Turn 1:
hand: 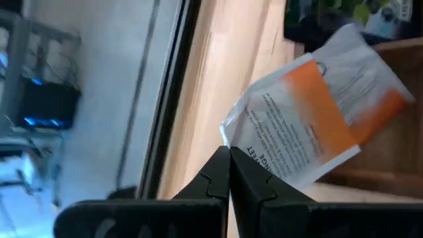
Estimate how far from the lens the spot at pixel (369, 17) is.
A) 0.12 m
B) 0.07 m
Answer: A)
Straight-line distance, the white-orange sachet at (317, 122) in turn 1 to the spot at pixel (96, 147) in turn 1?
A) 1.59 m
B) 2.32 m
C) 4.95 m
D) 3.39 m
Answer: B)
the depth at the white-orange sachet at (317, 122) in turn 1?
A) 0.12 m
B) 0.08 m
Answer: A)
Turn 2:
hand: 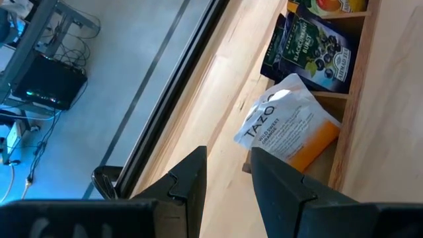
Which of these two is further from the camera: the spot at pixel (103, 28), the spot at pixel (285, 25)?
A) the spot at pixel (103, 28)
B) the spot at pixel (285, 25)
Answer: A)
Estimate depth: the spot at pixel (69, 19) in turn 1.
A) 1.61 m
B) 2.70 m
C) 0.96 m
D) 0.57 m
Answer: B)
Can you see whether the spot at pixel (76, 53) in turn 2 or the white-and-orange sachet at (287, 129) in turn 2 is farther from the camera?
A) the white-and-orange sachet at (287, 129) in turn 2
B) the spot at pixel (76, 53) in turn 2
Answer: B)
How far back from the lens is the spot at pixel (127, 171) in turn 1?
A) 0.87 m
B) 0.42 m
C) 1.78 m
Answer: C)
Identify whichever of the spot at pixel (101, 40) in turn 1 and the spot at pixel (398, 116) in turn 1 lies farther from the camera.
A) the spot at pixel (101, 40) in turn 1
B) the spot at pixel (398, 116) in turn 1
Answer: A)
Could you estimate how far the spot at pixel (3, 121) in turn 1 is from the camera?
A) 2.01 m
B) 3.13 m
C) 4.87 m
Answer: A)
